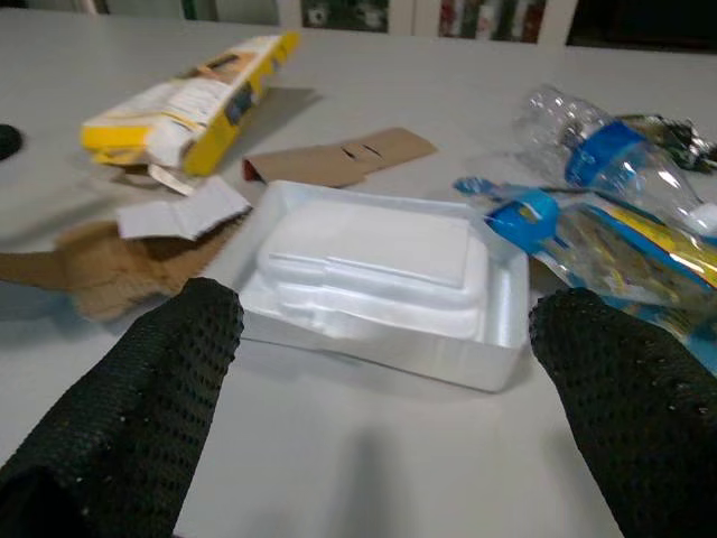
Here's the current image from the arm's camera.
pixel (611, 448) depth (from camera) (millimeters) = 72
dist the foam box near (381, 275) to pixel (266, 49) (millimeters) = 271
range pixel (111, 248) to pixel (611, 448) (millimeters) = 255
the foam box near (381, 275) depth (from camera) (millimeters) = 204
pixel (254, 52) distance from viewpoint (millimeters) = 380
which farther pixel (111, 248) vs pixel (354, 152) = pixel (354, 152)
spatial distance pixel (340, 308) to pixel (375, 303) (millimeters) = 16
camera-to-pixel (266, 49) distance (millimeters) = 381
